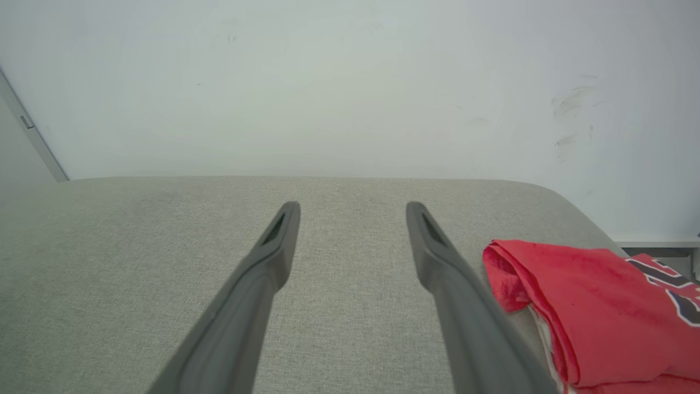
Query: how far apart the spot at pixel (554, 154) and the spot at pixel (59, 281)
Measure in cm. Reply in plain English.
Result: Somewhere around 92.5 centimeters.
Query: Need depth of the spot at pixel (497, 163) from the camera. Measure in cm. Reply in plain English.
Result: The depth is 65.4 centimeters.
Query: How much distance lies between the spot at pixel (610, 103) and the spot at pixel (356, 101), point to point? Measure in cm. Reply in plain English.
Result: Roughly 55.5 centimeters.
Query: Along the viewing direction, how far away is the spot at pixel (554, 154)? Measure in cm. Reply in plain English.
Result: About 63.1 centimeters.
